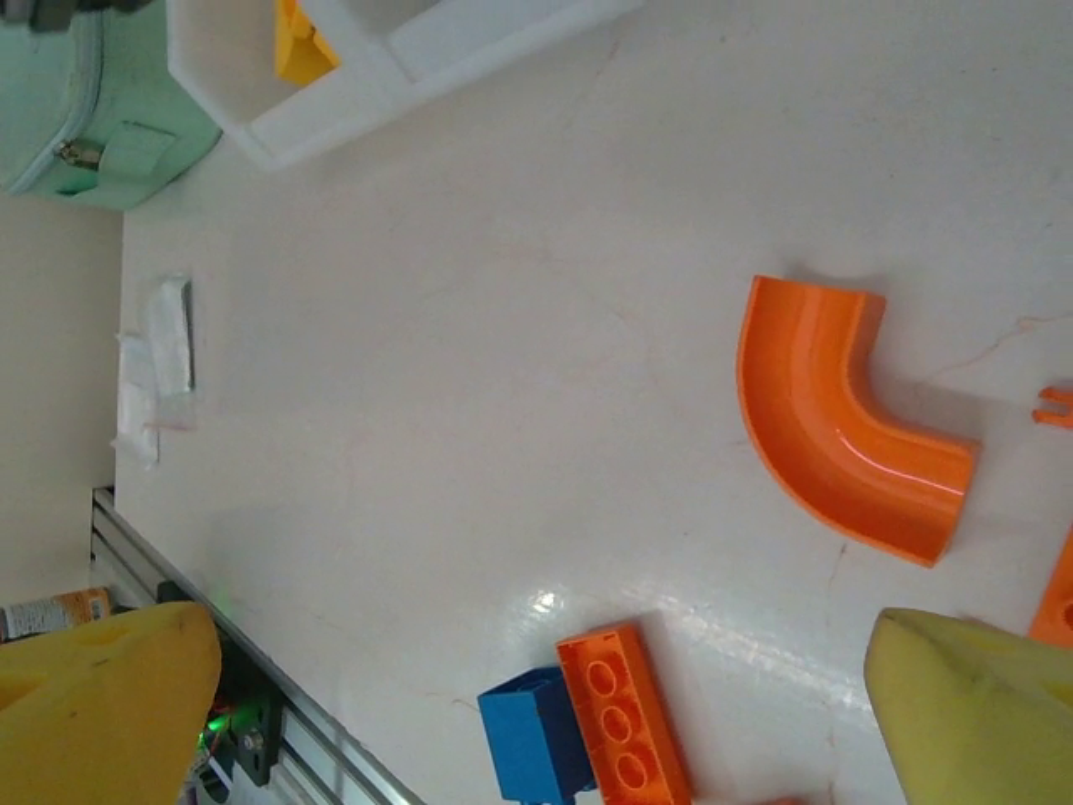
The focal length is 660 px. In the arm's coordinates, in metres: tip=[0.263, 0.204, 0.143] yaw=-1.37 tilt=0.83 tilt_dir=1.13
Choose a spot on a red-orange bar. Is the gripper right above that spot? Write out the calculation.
Red-orange bar: at (624, 715)
Spot straight below the gripper: (816, 525)
Offset right in the image ≈ -0.067 m
Offset up in the image ≈ -0.077 m
Image right, in the arm's axes = (cos(yaw), sin(yaw)) = (cos(-1.37), sin(-1.37)) = (0.199, -0.980)
Image up, in the arm's axes = (-sin(yaw), cos(yaw)) = (0.980, 0.199)
Move = offset right × image right + offset up × image up = -0.067 × (0.199, -0.980) + (-0.077) × (0.980, 0.199) = (-0.089, 0.050) m
New position = tip + move = (0.263, 0.204) + (-0.089, 0.050) = (0.174, 0.254) m
Length of the move = √((-0.089)² + 0.050²) = 0.102 m
Lined up (within 0.02 m)? 0.102 ≥ 0.02, so no
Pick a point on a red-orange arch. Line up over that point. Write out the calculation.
Red-orange arch: at (849, 428)
Spot straight below the gripper: (816, 525)
Offset right in the image ≈ 0.007 m
Offset up in the image ≈ 0.026 m
Image right, in the arm's axes = (cos(yaw), sin(yaw)) = (cos(-1.37), sin(-1.37)) = (0.199, -0.980)
Image up, in the arm's axes = (-sin(yaw), cos(yaw)) = (0.980, 0.199)
Move = offset right × image right + offset up × image up = 0.007 × (0.199, -0.980) + 0.026 × (0.980, 0.199) = (0.027, -0.002) m
New position = tip + move = (0.263, 0.204) + (0.027, -0.002) = (0.290, 0.202) m
Length of the move = √(0.027² + (-0.002)²) = 0.027 m
Lined up already (within 0.02 m)? 0.027 ≥ 0.02, so no
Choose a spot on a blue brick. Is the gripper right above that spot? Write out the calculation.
Blue brick: at (533, 737)
Spot straight below the gripper: (816, 525)
Offset right in the image ≈ -0.093 m
Offset up in the image ≈ -0.087 m
Image right, in the arm's axes = (cos(yaw), sin(yaw)) = (cos(-1.37), sin(-1.37)) = (0.199, -0.980)
Image up, in the arm's axes = (-sin(yaw), cos(yaw)) = (0.980, 0.199)
Move = offset right × image right + offset up × image up = -0.093 × (0.199, -0.980) + (-0.087) × (0.980, 0.199) = (-0.104, 0.074) m
New position = tip + move = (0.263, 0.204) + (-0.104, 0.074) = (0.159, 0.278) m
Length of the move = √((-0.104)² + 0.074²) = 0.128 m
Lined up (within 0.02 m)? 0.128 ≥ 0.02, so no
